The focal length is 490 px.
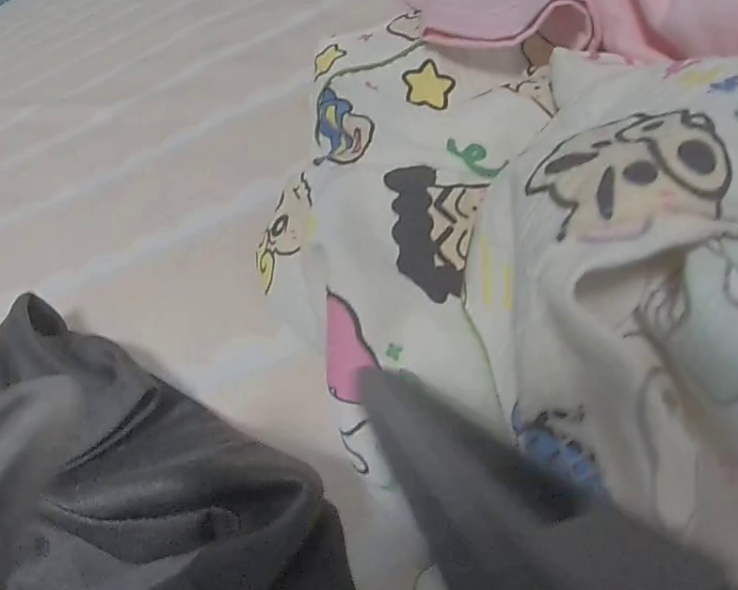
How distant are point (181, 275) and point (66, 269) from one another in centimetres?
7.2

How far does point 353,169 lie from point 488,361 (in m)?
0.079

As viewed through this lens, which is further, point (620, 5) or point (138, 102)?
point (138, 102)

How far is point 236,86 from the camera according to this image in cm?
27.8

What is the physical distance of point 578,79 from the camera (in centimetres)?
13.8

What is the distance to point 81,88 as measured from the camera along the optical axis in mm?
335

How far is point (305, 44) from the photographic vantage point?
28.6 cm

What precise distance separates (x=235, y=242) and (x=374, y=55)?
10.3 cm

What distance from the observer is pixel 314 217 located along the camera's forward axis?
0.153m

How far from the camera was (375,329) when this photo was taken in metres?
0.133

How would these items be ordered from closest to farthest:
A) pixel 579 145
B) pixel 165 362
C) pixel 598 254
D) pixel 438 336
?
1. pixel 598 254
2. pixel 579 145
3. pixel 438 336
4. pixel 165 362

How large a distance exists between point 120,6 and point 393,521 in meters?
0.573

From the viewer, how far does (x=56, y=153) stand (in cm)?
28.2

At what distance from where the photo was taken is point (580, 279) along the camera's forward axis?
8.0 centimetres

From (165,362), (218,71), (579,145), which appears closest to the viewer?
(579,145)

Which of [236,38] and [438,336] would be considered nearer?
[438,336]

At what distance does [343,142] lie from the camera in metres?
0.182

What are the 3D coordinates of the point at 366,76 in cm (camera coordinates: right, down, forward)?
(0.2, -8.9, 19.4)

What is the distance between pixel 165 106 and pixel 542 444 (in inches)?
11.54

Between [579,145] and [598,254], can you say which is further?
[579,145]

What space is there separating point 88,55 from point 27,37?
242mm

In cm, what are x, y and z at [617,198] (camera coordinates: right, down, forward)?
(4.4, -1.4, 8.5)

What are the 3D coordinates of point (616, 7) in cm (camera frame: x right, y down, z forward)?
(9.1, -8.8, 14.8)
